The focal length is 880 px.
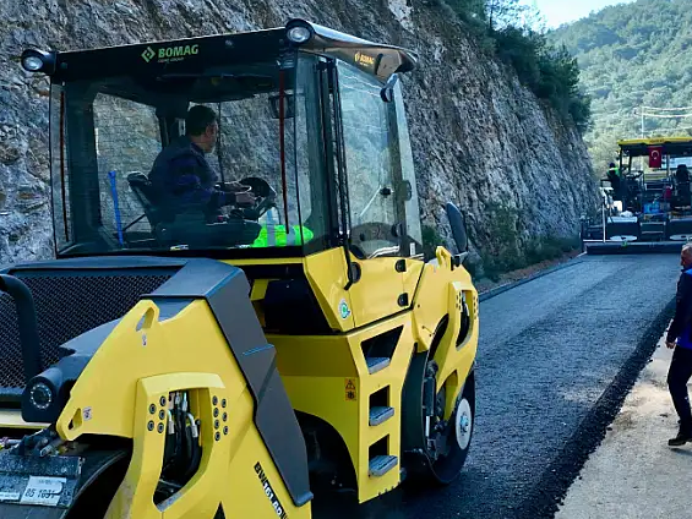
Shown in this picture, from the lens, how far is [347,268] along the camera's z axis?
14.4 feet

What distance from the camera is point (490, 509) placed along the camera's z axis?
5.30 metres

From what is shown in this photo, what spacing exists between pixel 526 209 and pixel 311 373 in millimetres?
23653

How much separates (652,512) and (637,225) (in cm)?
2099

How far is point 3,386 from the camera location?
11.1 ft

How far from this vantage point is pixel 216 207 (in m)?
4.45

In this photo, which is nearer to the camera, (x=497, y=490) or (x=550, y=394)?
(x=497, y=490)

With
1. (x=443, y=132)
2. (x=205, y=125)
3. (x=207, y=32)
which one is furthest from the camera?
(x=443, y=132)

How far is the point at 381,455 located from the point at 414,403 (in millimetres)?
475

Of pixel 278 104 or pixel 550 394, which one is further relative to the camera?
pixel 550 394

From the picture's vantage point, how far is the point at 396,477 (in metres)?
4.75

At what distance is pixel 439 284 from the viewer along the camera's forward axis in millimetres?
5637

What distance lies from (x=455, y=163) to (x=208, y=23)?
8.93 metres

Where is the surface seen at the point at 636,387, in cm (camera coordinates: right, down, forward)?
(292, 129, 858)

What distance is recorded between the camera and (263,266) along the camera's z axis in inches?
163

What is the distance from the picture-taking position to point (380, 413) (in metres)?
4.68

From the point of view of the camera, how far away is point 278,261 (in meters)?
4.10

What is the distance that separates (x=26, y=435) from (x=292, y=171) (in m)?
1.78

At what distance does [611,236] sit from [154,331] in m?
23.9

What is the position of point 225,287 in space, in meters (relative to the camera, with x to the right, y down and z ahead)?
(-0.44, 0.11, 3.42)

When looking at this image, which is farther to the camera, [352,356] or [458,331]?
[458,331]

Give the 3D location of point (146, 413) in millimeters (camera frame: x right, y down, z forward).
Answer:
(-612, 479, 2833)

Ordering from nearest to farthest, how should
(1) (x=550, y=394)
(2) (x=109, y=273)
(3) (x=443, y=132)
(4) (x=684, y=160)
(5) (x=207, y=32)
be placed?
(2) (x=109, y=273)
(1) (x=550, y=394)
(5) (x=207, y=32)
(3) (x=443, y=132)
(4) (x=684, y=160)
